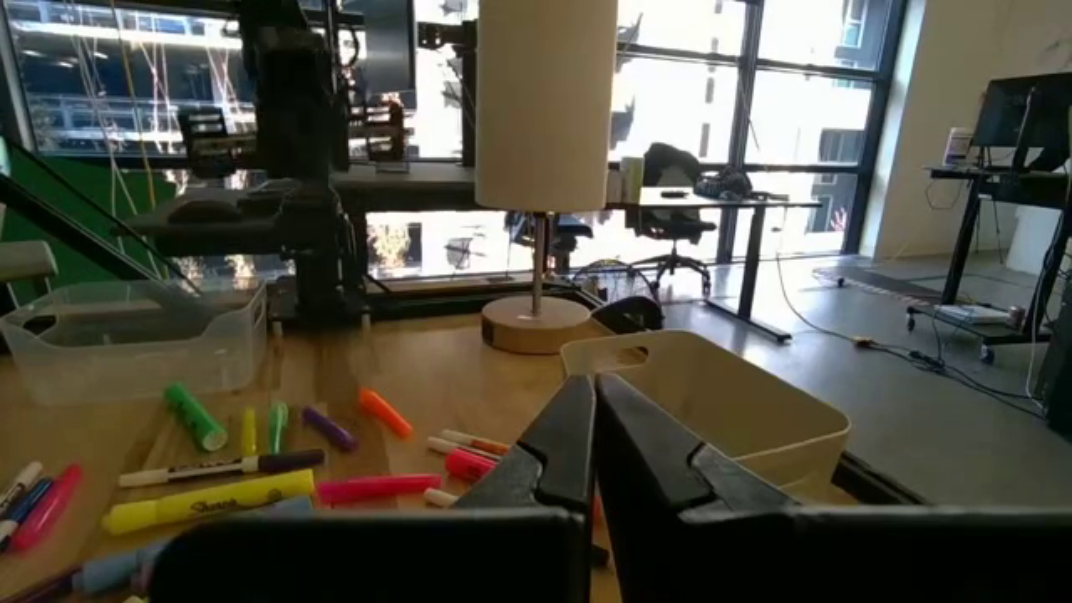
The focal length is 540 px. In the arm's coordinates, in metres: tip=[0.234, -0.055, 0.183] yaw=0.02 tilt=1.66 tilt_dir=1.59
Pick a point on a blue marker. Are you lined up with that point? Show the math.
Blue marker: at (20, 510)
Going straight down, the gripper lands: below the image
Error right in the image ≈ -0.346 m
Error up in the image ≈ 0.197 m
Image right, in the arm's axes = (cos(yaw), sin(yaw)) = (cos(0.02), sin(0.02)) = (1.000, 0.020)
Image up, in the arm's axes = (-sin(yaw), cos(yaw)) = (-0.020, 1.000)
Move = error right · image right + error up · image up = -0.346 · (1.000, 0.020) + 0.197 · (-0.020, 1.000) = (-0.350, 0.190) m
New position = tip + move = (0.234, -0.055) + (-0.350, 0.190) = (-0.116, 0.135) m
Distance to move = √((-0.350)² + 0.190²) = 0.398 m
Lined up (within 0.02 m)? 0.398 ≥ 0.02, so no
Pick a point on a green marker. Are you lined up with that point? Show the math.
Green marker: at (206, 429)
Going straight down, the gripper lands: below the image
Error right in the image ≈ -0.285 m
Error up in the image ≈ 0.294 m
Image right, in the arm's axes = (cos(yaw), sin(yaw)) = (cos(0.02), sin(0.02)) = (1.000, 0.020)
Image up, in the arm's axes = (-sin(yaw), cos(yaw)) = (-0.020, 1.000)
Move = error right · image right + error up · image up = -0.285 · (1.000, 0.020) + 0.294 · (-0.020, 1.000) = (-0.291, 0.288) m
New position = tip + move = (0.234, -0.055) + (-0.291, 0.288) = (-0.057, 0.233) m
Distance to move = √((-0.291)² + 0.288²) = 0.409 m
Lined up (within 0.02 m)? 0.409 ≥ 0.02, so no
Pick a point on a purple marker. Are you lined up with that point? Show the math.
Purple marker: at (325, 426)
Going straight down, the gripper lands: below the image
Error right in the image ≈ -0.197 m
Error up in the image ≈ 0.315 m
Image right, in the arm's axes = (cos(yaw), sin(yaw)) = (cos(0.02), sin(0.02)) = (1.000, 0.020)
Image up, in the arm's axes = (-sin(yaw), cos(yaw)) = (-0.020, 1.000)
Move = error right · image right + error up · image up = -0.197 · (1.000, 0.020) + 0.315 · (-0.020, 1.000) = (-0.203, 0.311) m
New position = tip + move = (0.234, -0.055) + (-0.203, 0.311) = (0.031, 0.256) m
Distance to move = √((-0.203)² + 0.311²) = 0.371 m
Lined up (within 0.02 m)? 0.371 ≥ 0.02, so no
